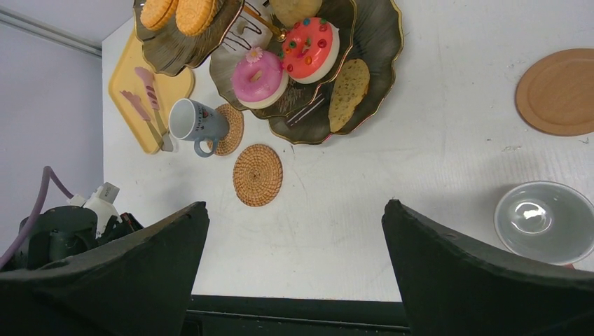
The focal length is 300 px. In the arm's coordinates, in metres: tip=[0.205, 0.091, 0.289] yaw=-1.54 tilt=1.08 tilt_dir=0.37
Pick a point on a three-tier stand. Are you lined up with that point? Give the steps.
Three-tier stand: pixel (378, 42)
Spot straight below the gripper: (413, 203)
Error right in the picture ≈ -0.029 m
Error up in the picture ≈ 0.213 m
Picture right, in the arm's axes = (cos(yaw), sin(yaw)) = (cos(-1.54), sin(-1.54)) = (0.031, -1.000)
Picture up, in the arm's axes = (-sin(yaw), cos(yaw)) = (1.000, 0.031)
Move = error right × picture right + error up × picture up = -0.029 × (0.031, -1.000) + 0.213 × (1.000, 0.031) = (0.212, 0.036) m
Target = tip + move = (0.205, 0.091) + (0.212, 0.036) = (0.417, 0.127) m
Distance to move = √(0.212² + 0.036²) = 0.215 m
Lined up (within 0.02 m)? 0.215 ≥ 0.02, so no
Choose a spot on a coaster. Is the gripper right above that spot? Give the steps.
Coaster: pixel (230, 133)
Spot straight below the gripper: (413, 203)
Error right in the picture ≈ -0.318 m
Error up in the picture ≈ 0.132 m
Picture right, in the arm's axes = (cos(yaw), sin(yaw)) = (cos(-1.54), sin(-1.54)) = (0.031, -1.000)
Picture up, in the arm's axes = (-sin(yaw), cos(yaw)) = (1.000, 0.031)
Move = error right × picture right + error up × picture up = -0.318 × (0.031, -1.000) + 0.132 × (1.000, 0.031) = (0.122, 0.322) m
Target = tip + move = (0.205, 0.091) + (0.122, 0.322) = (0.327, 0.413) m
Distance to move = √(0.122² + 0.322²) = 0.344 m
Lined up (within 0.02 m)? 0.344 ≥ 0.02, so no
